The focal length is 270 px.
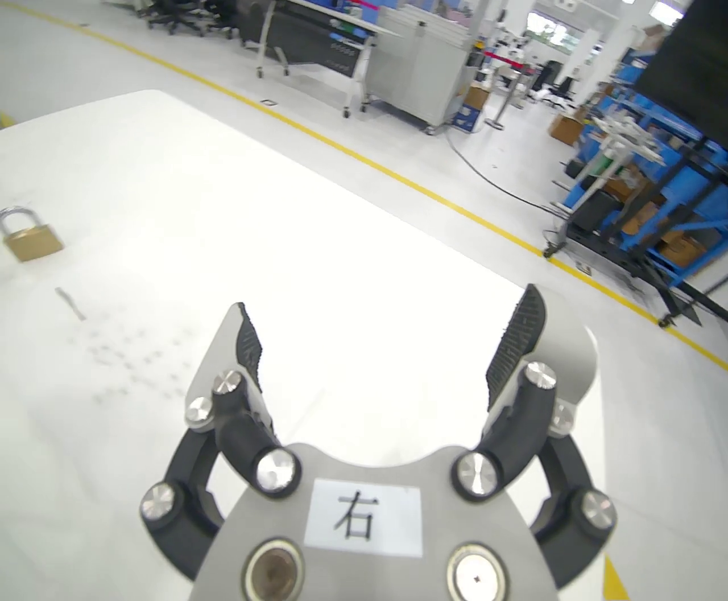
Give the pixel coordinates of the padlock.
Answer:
[28,236]

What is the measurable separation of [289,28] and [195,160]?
9.982 feet

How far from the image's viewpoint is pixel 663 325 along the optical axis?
1.751 m

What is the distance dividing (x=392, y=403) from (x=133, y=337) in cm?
26.8

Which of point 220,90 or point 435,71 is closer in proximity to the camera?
point 220,90

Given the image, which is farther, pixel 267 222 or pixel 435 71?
pixel 435 71

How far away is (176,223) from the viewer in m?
0.348

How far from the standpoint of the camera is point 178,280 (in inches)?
11.80

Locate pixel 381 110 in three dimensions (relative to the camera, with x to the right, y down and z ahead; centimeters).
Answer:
(11.0, -191.8, 295.0)

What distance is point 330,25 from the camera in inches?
92.63

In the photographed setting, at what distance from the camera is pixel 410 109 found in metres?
2.895

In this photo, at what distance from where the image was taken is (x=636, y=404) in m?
1.271

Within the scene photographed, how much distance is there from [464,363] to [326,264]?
0.722ft

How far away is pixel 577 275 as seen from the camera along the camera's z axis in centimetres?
187.4

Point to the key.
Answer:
[71,302]

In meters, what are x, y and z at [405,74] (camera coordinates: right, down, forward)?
(0.350, -2.156, 2.719)

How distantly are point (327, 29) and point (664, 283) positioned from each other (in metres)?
3.459

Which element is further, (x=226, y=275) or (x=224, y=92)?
(x=224, y=92)

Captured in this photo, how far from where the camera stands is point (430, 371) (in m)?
0.314
